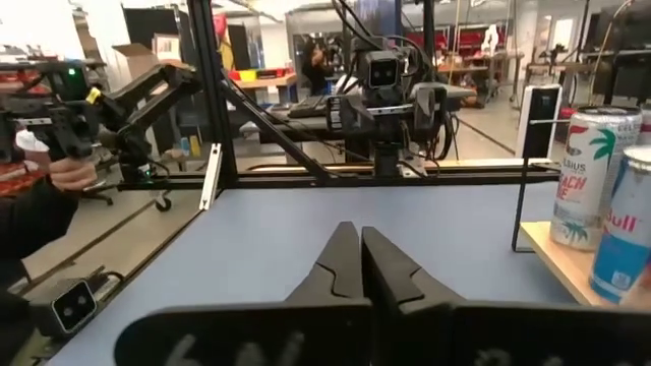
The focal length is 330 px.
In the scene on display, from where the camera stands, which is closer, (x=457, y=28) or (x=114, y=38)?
(x=114, y=38)

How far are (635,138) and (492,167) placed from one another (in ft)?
1.319

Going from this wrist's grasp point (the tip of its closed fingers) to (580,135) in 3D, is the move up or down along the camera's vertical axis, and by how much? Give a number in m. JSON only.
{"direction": "up", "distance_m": 0.070}

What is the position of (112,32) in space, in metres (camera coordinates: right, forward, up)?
(-2.078, 3.126, 1.464)

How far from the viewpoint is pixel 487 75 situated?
13.836 feet

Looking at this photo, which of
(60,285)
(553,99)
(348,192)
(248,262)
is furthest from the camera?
(553,99)

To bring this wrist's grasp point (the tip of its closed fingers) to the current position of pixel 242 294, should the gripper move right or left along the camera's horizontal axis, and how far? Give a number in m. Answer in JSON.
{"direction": "left", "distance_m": 0.118}

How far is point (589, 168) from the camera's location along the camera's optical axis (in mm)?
344

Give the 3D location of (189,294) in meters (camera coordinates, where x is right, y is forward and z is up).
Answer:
(-0.176, 0.415, -0.139)

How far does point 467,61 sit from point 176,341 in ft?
15.786

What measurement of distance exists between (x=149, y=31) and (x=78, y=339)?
3.413 m

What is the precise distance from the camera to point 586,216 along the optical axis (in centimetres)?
35.8

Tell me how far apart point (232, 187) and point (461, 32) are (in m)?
4.313

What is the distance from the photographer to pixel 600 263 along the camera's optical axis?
301 mm

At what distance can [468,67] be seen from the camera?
422.7cm

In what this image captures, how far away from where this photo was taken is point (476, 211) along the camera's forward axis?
22.36 inches

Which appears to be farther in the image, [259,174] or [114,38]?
[114,38]

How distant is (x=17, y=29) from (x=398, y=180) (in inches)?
142.01

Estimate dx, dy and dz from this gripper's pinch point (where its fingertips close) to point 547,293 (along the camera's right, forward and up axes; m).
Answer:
(0.239, 0.264, -0.106)

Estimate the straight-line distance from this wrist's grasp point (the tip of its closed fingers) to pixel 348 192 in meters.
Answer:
0.575

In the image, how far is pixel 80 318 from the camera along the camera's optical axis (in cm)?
36.3

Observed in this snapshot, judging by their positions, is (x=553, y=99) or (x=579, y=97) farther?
(x=579, y=97)

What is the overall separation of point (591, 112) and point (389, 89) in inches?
10.16

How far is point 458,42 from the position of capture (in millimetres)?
4157

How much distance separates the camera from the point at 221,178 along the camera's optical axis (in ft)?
2.432

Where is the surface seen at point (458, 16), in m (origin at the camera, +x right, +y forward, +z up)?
(1.610, 4.082, 2.095)

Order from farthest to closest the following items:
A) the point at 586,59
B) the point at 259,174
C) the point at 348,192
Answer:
the point at 586,59
the point at 259,174
the point at 348,192
